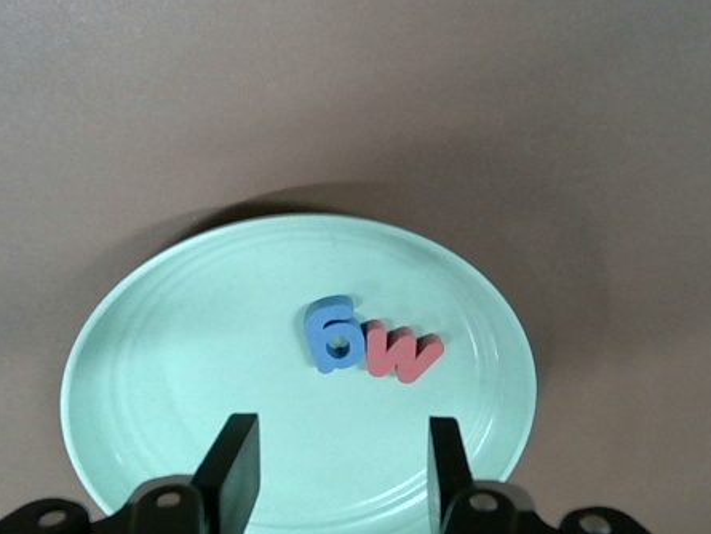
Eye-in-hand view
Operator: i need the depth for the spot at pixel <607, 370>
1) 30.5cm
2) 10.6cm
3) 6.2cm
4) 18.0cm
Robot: 1
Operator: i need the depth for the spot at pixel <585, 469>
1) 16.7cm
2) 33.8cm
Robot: 2
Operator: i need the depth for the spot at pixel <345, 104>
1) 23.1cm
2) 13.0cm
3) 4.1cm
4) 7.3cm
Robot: 1
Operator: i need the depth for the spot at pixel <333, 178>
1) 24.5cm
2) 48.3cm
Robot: 1
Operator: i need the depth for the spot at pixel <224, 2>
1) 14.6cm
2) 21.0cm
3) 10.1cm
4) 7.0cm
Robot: 2
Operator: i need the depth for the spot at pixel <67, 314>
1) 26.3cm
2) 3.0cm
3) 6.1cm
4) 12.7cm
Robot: 1
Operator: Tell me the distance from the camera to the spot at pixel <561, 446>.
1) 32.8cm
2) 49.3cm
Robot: 1
